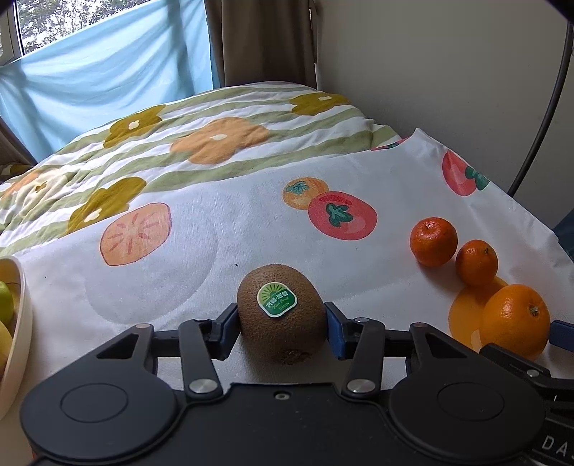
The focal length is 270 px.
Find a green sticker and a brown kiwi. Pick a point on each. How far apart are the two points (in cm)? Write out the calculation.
Green sticker: pixel (276, 298), depth ≈ 13.0 cm
Brown kiwi: pixel (287, 338), depth ≈ 12.3 cm
Gap across the image ≈ 2.0 cm
Depth gap = 13.0 - 12.3 = 0.7 cm
Total distance = √(gap across the image² + depth gap²) = √(2.0² + 0.7²) = 2.1 cm
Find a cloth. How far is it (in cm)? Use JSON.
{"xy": [260, 39], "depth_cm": 101.9}
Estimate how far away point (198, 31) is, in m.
1.002
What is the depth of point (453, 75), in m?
0.530
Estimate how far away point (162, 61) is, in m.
1.046
